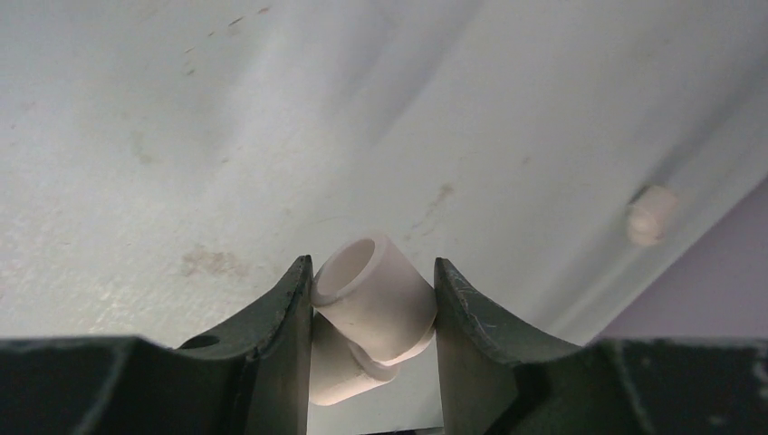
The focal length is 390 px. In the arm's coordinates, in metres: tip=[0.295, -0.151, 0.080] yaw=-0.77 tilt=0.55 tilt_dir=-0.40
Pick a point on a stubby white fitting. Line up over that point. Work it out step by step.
Stubby white fitting: at (371, 292)
Going straight down, the gripper lands at: (380, 264)
Offset right in the image ≈ -0.014 m
Offset up in the image ≈ 0.013 m (measured parallel to the ground, though from here the point appears below the landing spot)
Image right, in the arm's axes = (cos(yaw), sin(yaw)) = (cos(-0.77), sin(-0.77)) = (0.718, -0.696)
Image up, in the arm's axes = (-sin(yaw), cos(yaw)) = (0.696, 0.718)
Move = offset right · image right + offset up · image up = -0.014 · (0.718, -0.696) + 0.013 · (0.696, 0.718) = (-0.001, 0.019) m
New position = tip + move = (0.295, -0.151) + (-0.001, 0.019) = (0.294, -0.132) m
Distance to move = √((-0.001)² + 0.019²) = 0.019 m
Lined up before the move (within 0.02 m)? 0.019 < 0.02, so yes
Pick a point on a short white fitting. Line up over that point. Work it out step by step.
Short white fitting: at (651, 208)
Going straight down, the gripper lands at: (380, 264)
Offset right in the image ≈ 0.344 m
Offset up in the image ≈ -0.138 m (measured parallel to the ground, though from here the point appears above the landing spot)
Image right, in the arm's axes = (cos(yaw), sin(yaw)) = (cos(-0.77), sin(-0.77)) = (0.718, -0.696)
Image up, in the arm's axes = (-sin(yaw), cos(yaw)) = (0.696, 0.718)
Move = offset right · image right + offset up · image up = 0.344 · (0.718, -0.696) + (-0.138) · (0.696, 0.718) = (0.151, -0.339) m
New position = tip + move = (0.295, -0.151) + (0.151, -0.339) = (0.446, -0.490) m
Distance to move = √(0.151² + (-0.339)²) = 0.371 m
Lined up before the move (within 0.02 m)? 0.371 ≥ 0.02, so no
